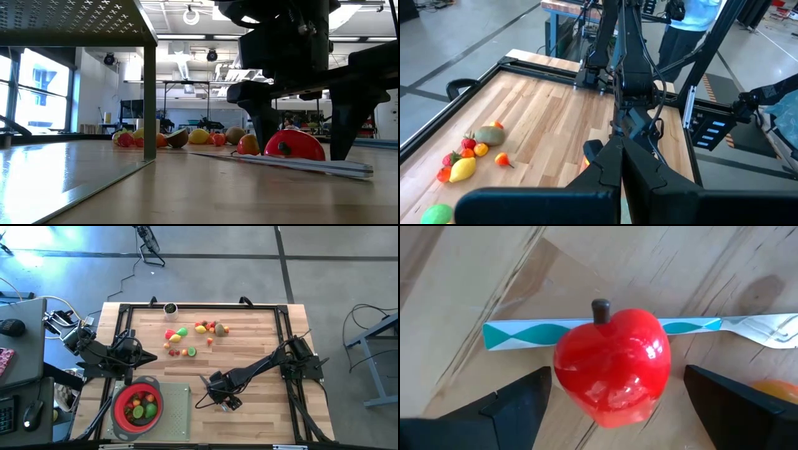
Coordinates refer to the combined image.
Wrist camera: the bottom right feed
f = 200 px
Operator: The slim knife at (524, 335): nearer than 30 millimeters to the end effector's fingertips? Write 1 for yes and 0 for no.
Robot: 0
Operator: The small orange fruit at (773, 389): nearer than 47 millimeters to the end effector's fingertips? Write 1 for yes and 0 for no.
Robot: 0
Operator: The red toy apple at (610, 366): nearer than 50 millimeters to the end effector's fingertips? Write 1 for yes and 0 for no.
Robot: 1
